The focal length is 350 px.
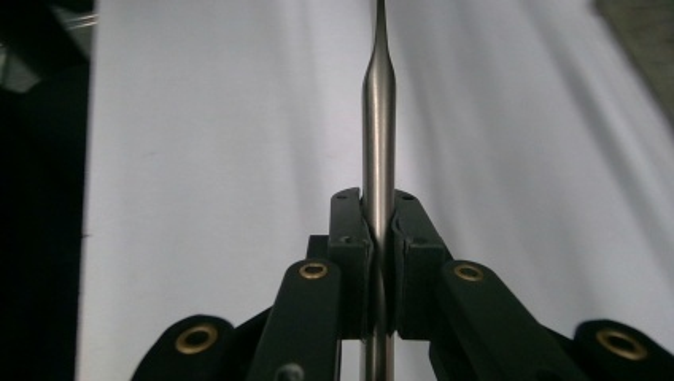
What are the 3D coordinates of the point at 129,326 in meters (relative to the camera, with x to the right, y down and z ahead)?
(-0.084, 0.055, 0.140)

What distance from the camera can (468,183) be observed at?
0.493 ft

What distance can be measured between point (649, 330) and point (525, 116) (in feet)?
0.315

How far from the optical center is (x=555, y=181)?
0.485 feet

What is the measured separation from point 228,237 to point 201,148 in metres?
0.047

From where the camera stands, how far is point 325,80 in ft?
0.569

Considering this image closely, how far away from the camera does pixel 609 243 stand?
0.138m

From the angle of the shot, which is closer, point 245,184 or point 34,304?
point 245,184

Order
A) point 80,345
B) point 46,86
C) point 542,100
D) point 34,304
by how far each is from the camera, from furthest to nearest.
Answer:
point 46,86 → point 34,304 → point 542,100 → point 80,345

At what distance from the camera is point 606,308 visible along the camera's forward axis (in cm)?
13.0

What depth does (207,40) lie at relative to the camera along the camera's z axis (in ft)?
0.612

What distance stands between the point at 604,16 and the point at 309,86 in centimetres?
14.5

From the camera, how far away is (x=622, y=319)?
128 mm

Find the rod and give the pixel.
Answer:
(379,143)

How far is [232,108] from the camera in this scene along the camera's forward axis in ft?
0.562

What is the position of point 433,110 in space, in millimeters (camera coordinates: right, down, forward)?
(46, -38, 164)

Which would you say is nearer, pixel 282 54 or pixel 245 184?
pixel 245 184

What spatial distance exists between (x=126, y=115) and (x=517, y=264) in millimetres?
195
